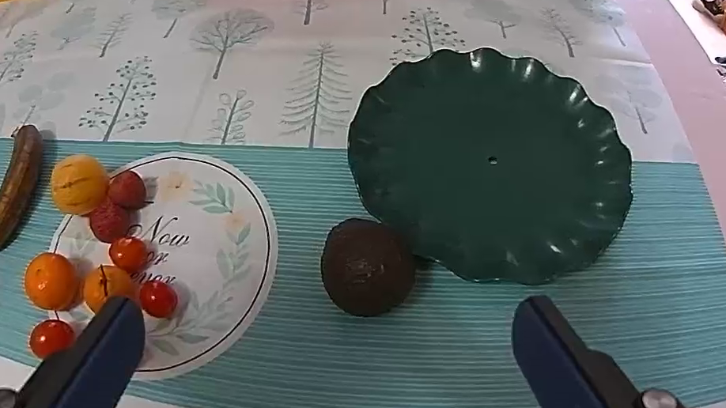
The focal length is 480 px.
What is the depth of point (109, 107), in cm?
47.2
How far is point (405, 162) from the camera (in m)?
0.39
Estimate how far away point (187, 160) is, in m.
0.42
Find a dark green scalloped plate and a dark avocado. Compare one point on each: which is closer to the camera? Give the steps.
Dark green scalloped plate: pixel (490, 166), depth ≈ 38.0 cm
Dark avocado: pixel (368, 266), depth ≈ 29.0 cm
Depths: 29.0 < 38.0
Closer: dark avocado
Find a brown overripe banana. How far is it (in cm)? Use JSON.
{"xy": [13, 186], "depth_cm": 37.5}
